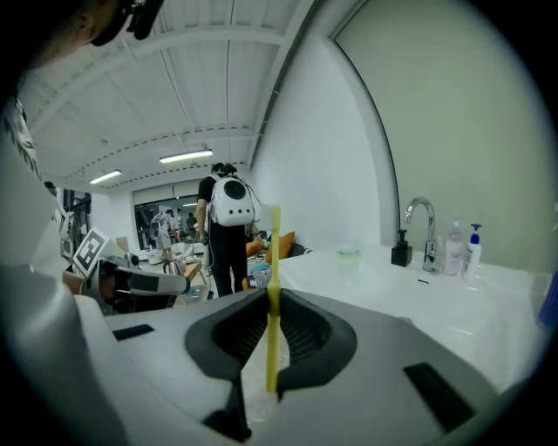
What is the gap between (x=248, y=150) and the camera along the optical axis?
3.276 metres

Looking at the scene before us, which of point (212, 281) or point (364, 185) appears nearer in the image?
point (364, 185)

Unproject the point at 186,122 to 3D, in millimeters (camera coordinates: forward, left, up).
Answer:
(1734, 1610, 1853)

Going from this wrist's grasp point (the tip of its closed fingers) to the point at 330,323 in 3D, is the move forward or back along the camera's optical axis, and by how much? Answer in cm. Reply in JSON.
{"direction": "back", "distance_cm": 4.9}

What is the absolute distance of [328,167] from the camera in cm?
86.4

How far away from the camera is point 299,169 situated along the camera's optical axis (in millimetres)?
1260

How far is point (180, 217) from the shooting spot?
377.4 centimetres

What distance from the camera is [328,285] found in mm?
419

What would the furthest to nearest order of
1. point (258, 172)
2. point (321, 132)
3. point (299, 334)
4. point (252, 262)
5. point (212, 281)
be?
point (258, 172), point (212, 281), point (252, 262), point (321, 132), point (299, 334)

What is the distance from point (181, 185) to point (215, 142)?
2.186 meters

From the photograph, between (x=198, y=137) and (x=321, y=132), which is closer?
(x=321, y=132)

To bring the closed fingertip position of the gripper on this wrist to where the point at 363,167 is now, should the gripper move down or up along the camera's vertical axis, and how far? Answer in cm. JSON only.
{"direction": "up", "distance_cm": 36.1}

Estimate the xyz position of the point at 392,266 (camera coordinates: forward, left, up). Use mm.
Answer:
(410, -464, -166)

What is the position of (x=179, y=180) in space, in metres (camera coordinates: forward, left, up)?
(3.639, 3.164, 1.464)

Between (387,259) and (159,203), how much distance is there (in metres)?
5.429

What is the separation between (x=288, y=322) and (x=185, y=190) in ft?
16.356

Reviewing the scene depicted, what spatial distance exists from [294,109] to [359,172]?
43.09 inches

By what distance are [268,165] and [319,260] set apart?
214.6 centimetres

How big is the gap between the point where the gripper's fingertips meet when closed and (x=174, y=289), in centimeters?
13.5

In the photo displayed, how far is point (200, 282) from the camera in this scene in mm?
1994

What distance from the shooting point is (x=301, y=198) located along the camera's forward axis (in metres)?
1.314

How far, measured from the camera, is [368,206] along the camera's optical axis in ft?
2.006

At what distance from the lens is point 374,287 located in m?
0.360

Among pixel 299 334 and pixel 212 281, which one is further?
pixel 212 281

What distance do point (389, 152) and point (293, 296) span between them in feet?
3.010

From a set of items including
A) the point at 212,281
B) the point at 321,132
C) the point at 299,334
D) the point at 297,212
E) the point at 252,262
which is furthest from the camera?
the point at 212,281

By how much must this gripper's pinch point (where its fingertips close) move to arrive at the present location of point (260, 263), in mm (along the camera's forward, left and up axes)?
(1603, 200, -456)
